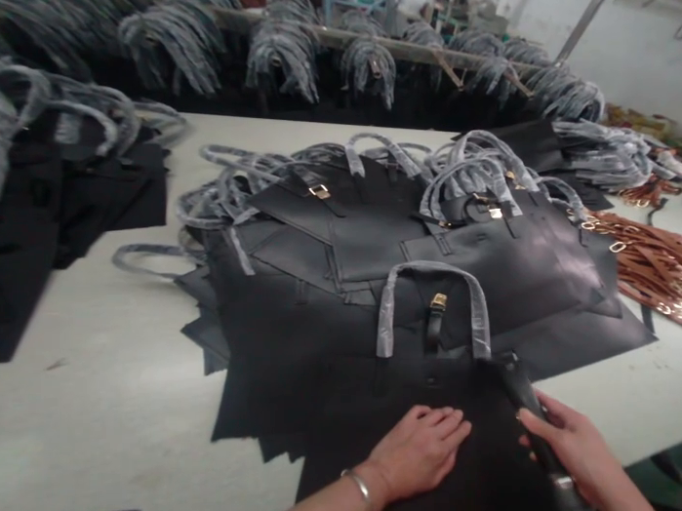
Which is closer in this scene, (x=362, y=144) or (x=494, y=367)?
(x=494, y=367)

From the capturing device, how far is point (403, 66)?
138.5 cm

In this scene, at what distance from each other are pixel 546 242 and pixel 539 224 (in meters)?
0.056

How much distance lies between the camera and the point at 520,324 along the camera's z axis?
0.533 meters

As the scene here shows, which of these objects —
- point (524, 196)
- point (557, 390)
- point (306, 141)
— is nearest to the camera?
point (557, 390)

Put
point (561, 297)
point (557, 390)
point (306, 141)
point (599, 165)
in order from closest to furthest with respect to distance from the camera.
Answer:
point (557, 390) → point (561, 297) → point (599, 165) → point (306, 141)

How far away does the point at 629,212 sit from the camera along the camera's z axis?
0.765 meters

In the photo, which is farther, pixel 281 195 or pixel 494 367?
pixel 281 195

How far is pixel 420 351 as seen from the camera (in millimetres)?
523

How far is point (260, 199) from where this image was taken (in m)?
0.630

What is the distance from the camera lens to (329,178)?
0.674 metres

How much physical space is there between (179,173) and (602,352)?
1057 mm

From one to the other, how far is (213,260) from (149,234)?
0.598 feet

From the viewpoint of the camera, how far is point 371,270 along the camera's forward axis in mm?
569

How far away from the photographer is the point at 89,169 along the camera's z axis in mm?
748

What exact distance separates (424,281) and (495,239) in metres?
0.185

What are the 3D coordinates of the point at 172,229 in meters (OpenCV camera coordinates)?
(-0.308, -0.071, 0.715)

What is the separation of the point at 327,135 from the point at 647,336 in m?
1.386

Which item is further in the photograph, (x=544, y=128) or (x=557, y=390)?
(x=544, y=128)

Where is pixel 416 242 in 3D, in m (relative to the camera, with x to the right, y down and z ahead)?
(0.148, -0.032, 0.602)

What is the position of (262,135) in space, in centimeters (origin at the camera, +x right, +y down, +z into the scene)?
(-25.4, -54.0, 112.6)

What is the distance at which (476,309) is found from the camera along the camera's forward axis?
0.528 metres

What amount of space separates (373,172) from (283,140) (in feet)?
1.831
